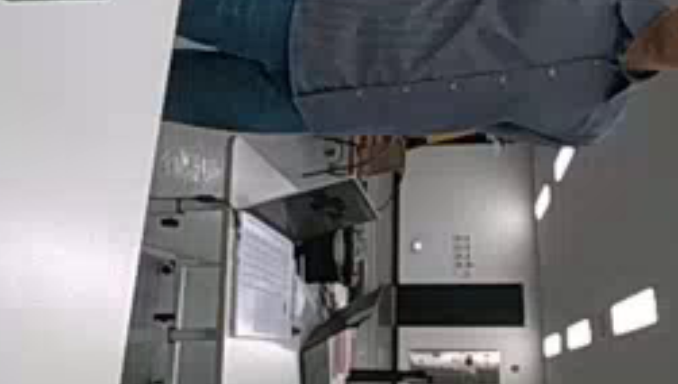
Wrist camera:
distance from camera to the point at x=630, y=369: 4845 millimeters
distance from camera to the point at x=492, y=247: 7148 millimeters
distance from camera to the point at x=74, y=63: 500 millimeters
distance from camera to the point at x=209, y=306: 2691 millimeters
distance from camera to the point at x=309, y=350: 1551 millimeters
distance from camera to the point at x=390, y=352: 7639 millimeters
